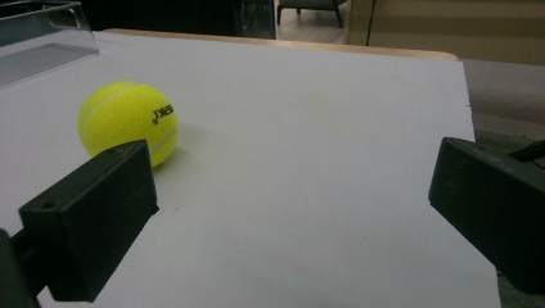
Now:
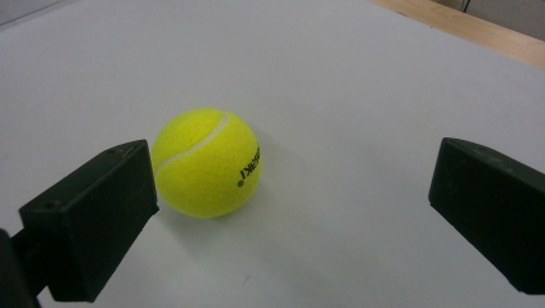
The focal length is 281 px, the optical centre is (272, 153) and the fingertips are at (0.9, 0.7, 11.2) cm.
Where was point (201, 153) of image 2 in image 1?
[117, 96]
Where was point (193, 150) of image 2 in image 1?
[110, 97]
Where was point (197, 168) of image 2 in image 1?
[114, 107]
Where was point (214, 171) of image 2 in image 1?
[130, 108]
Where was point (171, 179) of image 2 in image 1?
[93, 121]
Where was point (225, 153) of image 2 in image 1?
[138, 96]
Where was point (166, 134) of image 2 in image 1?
[88, 99]
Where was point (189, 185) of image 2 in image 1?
[109, 121]
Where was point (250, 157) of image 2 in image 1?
[161, 103]
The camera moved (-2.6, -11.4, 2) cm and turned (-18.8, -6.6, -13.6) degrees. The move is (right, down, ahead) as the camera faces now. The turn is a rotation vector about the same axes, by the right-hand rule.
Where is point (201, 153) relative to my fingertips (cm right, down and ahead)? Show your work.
Match in image 1: (117, 96)
Lens distortion: small
With the camera's turn undone = (117, 96) rotated by (18.8, 6.6, 13.6) degrees = (168, -40)
Shift in y = -40 − 153 = -193 px
Pixels from centre = -40 − 153 = -193 px
Depth = (focal length × move down − pixels from centre × move ahead) / shift = (281 × (-11.4) − (-193) × 2) / (-193) = (-3203.4 − (-386)) / (-193) = -2817.4 / (-193) = 14.6 cm
Right of the camera = (x − centre x) × depth / focal length = (201 − 272) × 14.6 / 281 = -3.7 cm
Down from the camera = (y − centre y) × depth / focal length = (153 − 153) × 14.6 / 281 = 0.0 cm
Offset = (right, down, depth) − fingertips = (-3.7, 0.0, 14.6) − (0.9, 0.7, 11.2) = (-4.6, -0.7, 3.4) cm
Is that point where the fingertips would close? no
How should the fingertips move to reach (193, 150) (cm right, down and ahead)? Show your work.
Match in image 1: (110, 97)
Lens distortion: small
With the camera's turn undone = (110, 97) rotated by (18.8, 6.6, 13.6) degrees = (160, -41)
Shift in y = -41 − 150 = -191 px
Pixels from centre = -41 − 153 = -194 px
Depth = (focal length × move down − pixels from centre × move ahead) / shift = (281 × (-11.4) − (-194) × 2) / (-191) = (-3203.4 − (-388)) / (-191) = -2815.4 / (-191) = 14.7 cm
Right of the camera = (x − centre x) × depth / focal length = (193 − 272) × 14.7 / 281 = -4.1 cm
Down from the camera = (y − centre y) × depth / focal length = (150 − 153) × 14.7 / 281 = -0.2 cm
Offset = (right, down, depth) − fingertips = (-4.1, -0.2, 14.7) − (0.9, 0.7, 11.2) = (-5.0, -0.9, 3.5) cm
Is that point where the fingertips would close? no
